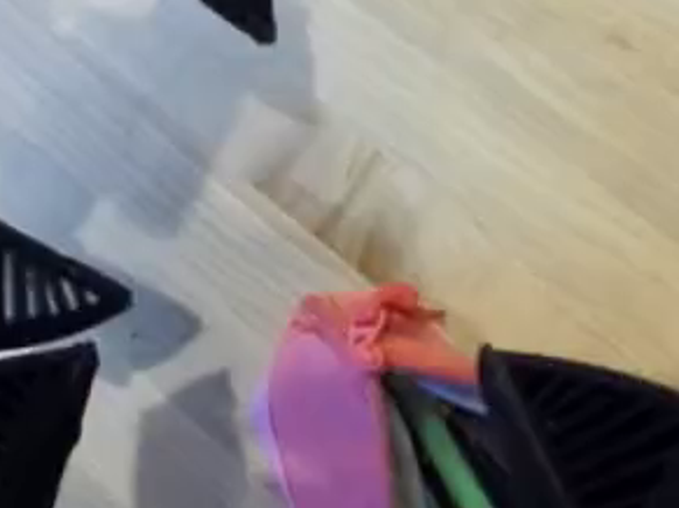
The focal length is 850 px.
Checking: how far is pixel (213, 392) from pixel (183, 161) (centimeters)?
10.0 cm.
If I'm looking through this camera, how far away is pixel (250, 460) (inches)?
13.4 in.
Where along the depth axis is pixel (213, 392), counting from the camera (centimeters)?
34.7 cm.
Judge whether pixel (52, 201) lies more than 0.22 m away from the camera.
Yes.
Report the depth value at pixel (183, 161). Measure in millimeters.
367 mm.
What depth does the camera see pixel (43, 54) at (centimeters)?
37.9 cm.
